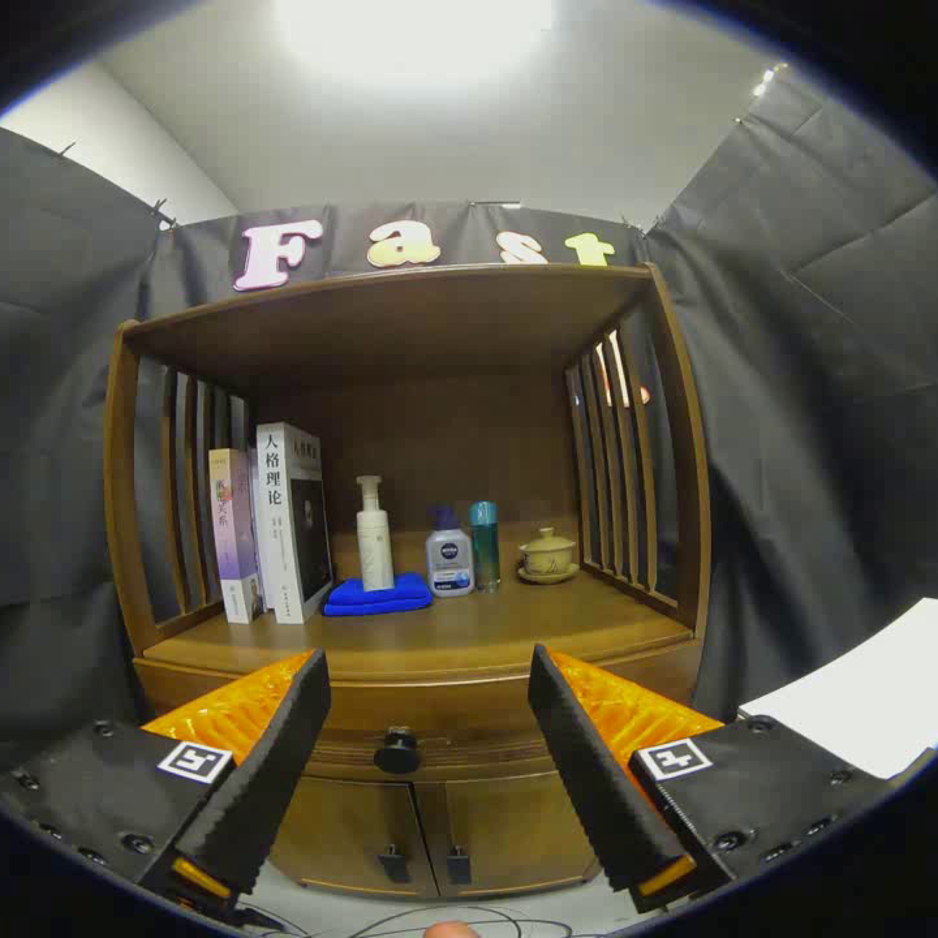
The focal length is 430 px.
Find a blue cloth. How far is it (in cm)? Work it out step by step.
Pixel: (405, 597)
Edge pixels: (325, 601), (427, 589)
Apparent size = sqrt((427 - 325)^2 + (601 - 589)^2) = 103 px
True size ≈ 12.6 cm
Depth = focal length * true size / apparent size = 430 * 12.6 / 103 = 52.6 cm
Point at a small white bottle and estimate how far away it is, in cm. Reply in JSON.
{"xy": [370, 519], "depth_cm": 55.6}
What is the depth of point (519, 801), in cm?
27.4
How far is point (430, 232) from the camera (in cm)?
149.0
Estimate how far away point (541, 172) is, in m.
2.102
